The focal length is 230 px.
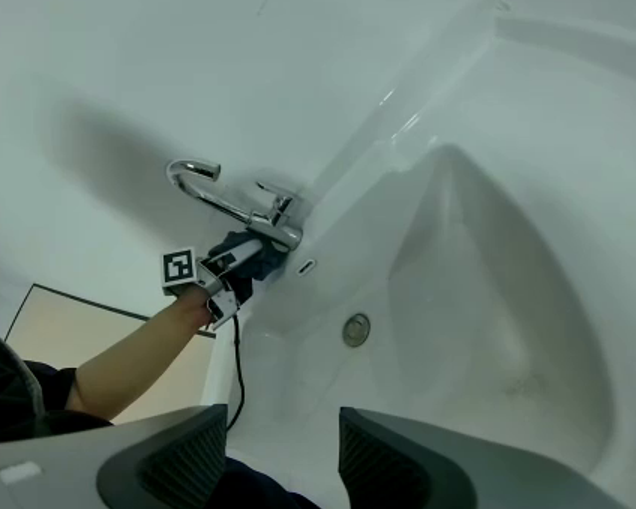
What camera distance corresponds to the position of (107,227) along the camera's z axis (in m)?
0.473

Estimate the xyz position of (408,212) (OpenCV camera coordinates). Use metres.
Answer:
(0.129, -0.062, 0.323)

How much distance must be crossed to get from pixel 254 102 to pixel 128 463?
1.371 ft

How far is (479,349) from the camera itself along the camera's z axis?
9.09 inches

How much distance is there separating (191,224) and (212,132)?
0.235 m

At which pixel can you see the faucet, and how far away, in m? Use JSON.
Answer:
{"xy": [279, 228], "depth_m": 0.432}

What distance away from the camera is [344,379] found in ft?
1.257

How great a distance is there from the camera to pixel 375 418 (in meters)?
0.071

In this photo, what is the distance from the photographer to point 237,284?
417 millimetres

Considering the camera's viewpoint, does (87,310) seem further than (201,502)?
Yes

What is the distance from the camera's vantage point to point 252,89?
30.9 cm

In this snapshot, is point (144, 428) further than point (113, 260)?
No

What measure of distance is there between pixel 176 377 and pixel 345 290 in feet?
2.858

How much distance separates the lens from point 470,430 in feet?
0.624

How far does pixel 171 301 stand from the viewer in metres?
0.757

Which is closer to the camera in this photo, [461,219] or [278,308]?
[461,219]

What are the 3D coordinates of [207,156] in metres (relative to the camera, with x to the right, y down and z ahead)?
(-0.196, -0.188, 0.382)

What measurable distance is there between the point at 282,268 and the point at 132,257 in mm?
508
